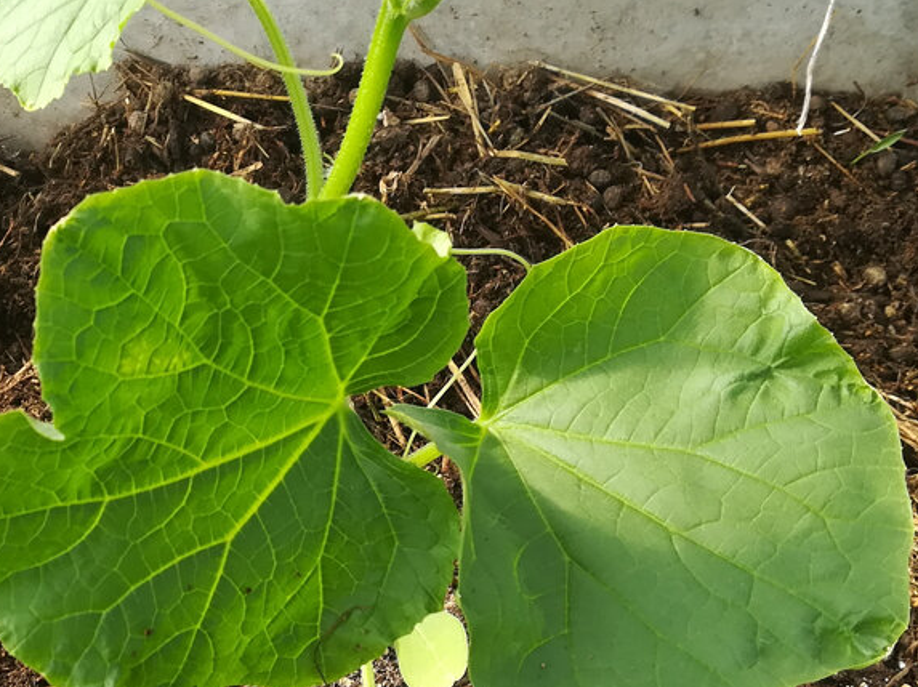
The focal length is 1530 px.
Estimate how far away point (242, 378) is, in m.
0.283
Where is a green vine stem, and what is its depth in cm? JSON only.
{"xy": [378, 58], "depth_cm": 34.2}
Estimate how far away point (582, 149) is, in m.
0.476
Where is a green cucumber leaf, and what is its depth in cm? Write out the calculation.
Position in the image: (205, 452)
Endpoints: (48, 676), (378, 204)
Size in pixels = √((378 − 48)² + (676 − 204)²) = 576 px
Actual size ≈ 10.5 cm
Distance from the camera = focal length × actual size ÷ size in pixels = 1530 × 10.5 ÷ 576 = 27.9 cm
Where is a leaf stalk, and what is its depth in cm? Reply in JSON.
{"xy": [284, 66], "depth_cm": 33.2}
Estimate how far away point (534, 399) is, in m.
0.310
